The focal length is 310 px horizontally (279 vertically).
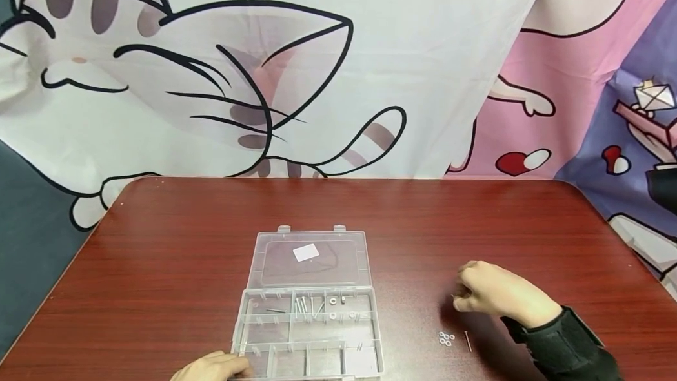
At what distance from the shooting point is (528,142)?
64.4 centimetres

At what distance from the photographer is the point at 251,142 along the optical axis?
618 mm

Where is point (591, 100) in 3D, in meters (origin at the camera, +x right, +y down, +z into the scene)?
(0.443, -0.174, 0.541)

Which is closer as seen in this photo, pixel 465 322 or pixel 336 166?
pixel 465 322

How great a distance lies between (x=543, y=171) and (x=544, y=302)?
0.472m

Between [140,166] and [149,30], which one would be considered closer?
[149,30]

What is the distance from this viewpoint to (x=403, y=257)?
0.544 m

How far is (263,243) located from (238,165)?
0.688ft

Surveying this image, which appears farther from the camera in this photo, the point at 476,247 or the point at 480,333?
the point at 476,247

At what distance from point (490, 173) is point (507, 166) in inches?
1.54

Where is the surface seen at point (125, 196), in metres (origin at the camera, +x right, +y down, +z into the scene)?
(-0.435, 0.014, 0.639)

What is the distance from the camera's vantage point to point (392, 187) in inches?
28.02

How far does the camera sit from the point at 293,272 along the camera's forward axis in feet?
1.653

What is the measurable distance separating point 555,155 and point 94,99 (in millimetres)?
895

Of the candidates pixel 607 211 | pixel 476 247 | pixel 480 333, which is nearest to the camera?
pixel 480 333

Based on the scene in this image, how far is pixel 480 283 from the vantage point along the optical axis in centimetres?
37.3

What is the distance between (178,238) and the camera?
0.549 m

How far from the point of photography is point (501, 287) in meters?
0.359

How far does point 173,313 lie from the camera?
1.471 feet

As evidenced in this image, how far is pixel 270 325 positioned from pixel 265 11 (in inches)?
19.41

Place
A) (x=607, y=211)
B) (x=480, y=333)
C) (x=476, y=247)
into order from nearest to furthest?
1. (x=480, y=333)
2. (x=476, y=247)
3. (x=607, y=211)

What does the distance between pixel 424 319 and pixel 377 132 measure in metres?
0.381

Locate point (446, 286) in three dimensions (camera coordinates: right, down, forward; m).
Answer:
(0.181, 0.179, 0.502)
